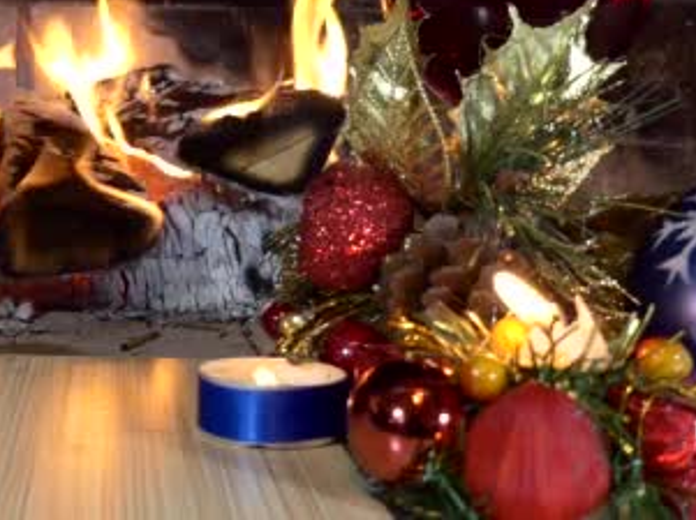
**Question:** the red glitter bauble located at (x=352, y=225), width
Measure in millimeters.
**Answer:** Approx. 29 millimeters.

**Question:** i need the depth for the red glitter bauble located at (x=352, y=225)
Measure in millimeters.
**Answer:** Approx. 633 millimeters.

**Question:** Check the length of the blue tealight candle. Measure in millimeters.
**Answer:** Approx. 38 millimeters.

